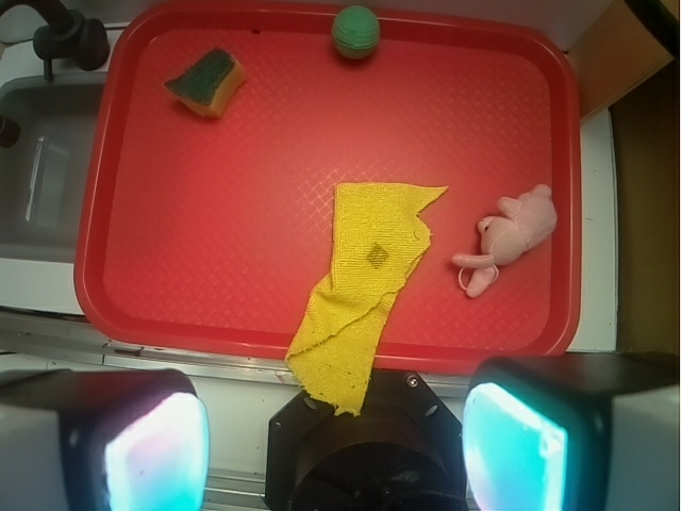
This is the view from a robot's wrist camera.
please estimate depth for the pink bunny at column 511, row 237
In inches, please.
10.3 inches
How far would I have to move to get from the yellow cloth at column 366, row 287 to the spot at column 116, row 279 in a straight line (inches)?
8.3 inches
Depth estimate for the yellow cloth at column 366, row 287, please. In inches, please.
10.8 inches
